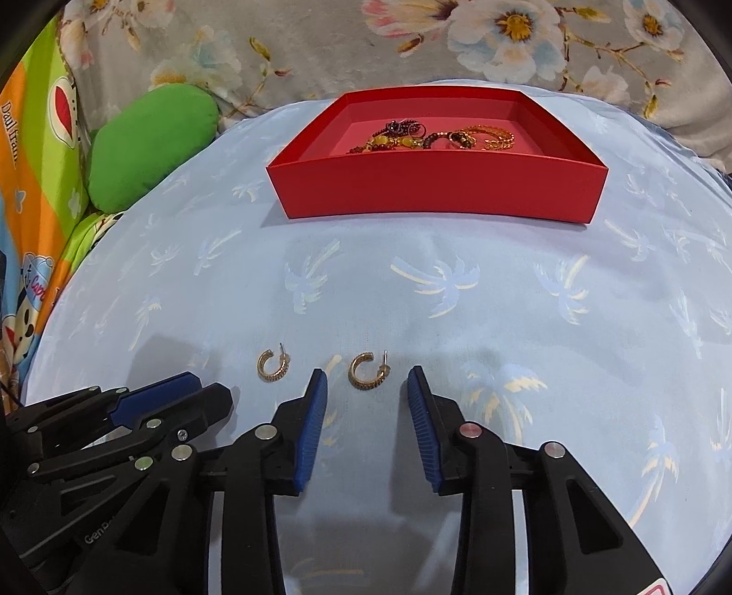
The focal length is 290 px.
sensor-to-red cardboard tray at (436, 195) distance - 17.7 cm
front-most of the point at (493, 371), the point at (309, 350) - the point at (493, 371)
the point at (432, 247) distance from viewpoint - 17.0 cm
